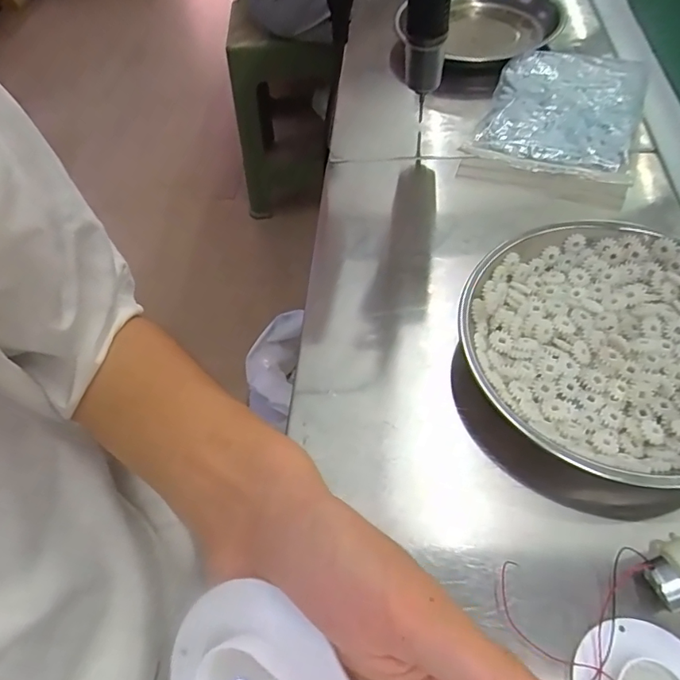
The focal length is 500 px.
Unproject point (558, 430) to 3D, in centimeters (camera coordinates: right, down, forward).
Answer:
(13.3, 5.6, 30.6)

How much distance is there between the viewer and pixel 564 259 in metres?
0.367

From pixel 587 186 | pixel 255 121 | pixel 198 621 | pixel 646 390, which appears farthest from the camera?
pixel 255 121

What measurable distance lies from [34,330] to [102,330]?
4.2cm

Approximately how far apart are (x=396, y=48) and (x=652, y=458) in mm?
512

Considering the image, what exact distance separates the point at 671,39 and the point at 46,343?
0.893 metres

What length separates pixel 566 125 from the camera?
0.456m

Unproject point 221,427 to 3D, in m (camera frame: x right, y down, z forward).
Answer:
(-0.056, 0.042, 0.238)

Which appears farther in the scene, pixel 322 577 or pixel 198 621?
pixel 198 621

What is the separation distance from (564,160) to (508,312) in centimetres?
18.7

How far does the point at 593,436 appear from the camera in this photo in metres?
0.301

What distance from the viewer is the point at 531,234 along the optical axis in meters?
0.360

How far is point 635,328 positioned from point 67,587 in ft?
1.298

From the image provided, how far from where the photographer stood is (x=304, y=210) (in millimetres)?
1383

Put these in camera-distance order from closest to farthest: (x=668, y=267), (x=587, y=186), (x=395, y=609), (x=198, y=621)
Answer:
(x=395, y=609) → (x=198, y=621) → (x=668, y=267) → (x=587, y=186)

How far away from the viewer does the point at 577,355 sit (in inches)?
12.87

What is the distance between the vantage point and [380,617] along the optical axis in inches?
5.68

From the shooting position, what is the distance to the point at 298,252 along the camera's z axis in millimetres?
1529

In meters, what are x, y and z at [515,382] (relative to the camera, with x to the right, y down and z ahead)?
(0.112, 0.027, 0.320)

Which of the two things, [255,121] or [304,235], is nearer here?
[255,121]

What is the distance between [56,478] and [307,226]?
1175 millimetres

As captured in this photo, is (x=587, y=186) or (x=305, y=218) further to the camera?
(x=305, y=218)

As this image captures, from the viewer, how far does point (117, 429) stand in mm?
288
